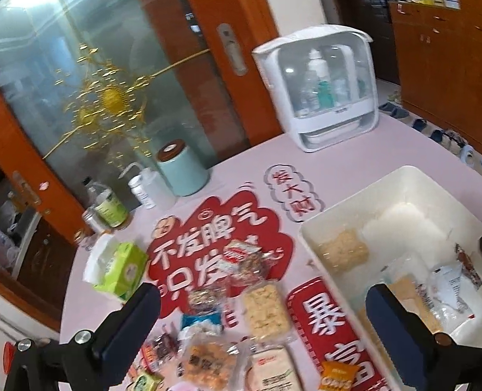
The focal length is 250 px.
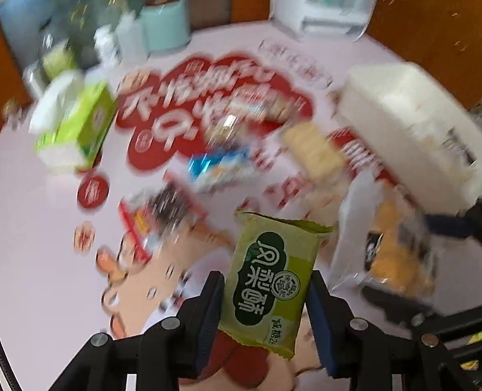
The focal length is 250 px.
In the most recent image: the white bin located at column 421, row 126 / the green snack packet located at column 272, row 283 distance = 41.4 cm
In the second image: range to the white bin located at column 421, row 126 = 33.3 cm
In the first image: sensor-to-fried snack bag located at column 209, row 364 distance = 28.4 cm
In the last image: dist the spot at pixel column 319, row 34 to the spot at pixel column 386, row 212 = 61.4 cm
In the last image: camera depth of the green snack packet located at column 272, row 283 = 10.5 cm
